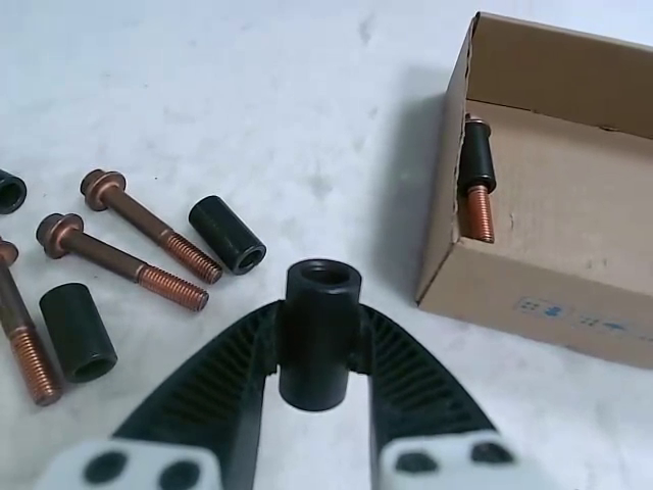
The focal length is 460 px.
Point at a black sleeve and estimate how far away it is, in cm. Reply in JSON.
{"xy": [321, 305], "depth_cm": 11.1}
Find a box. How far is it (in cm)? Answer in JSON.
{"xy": [450, 204], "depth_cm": 15.8}
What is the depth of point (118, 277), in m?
0.18
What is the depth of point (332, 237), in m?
0.20
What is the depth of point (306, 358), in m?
0.12
